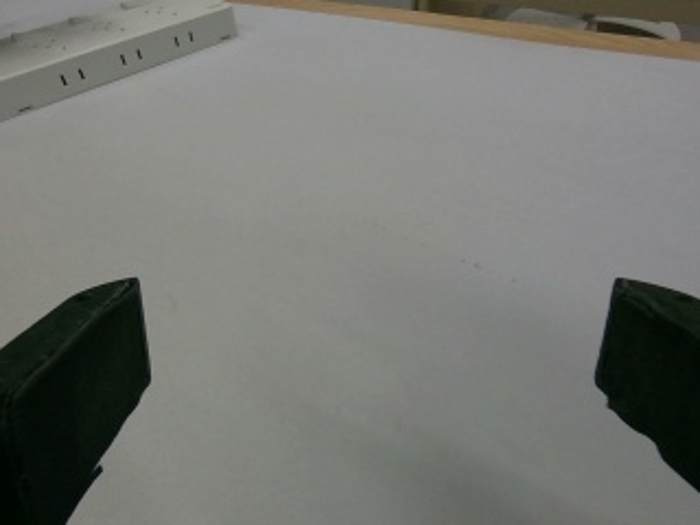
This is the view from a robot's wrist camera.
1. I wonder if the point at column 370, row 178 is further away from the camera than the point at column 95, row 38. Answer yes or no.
no
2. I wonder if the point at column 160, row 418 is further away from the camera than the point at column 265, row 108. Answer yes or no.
no
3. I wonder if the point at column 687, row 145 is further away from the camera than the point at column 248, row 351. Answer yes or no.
yes
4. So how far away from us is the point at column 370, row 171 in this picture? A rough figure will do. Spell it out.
two hundred thirty-nine millimetres
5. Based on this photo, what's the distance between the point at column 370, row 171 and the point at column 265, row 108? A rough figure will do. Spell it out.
ninety-seven millimetres
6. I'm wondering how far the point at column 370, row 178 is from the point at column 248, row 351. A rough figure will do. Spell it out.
one hundred eleven millimetres
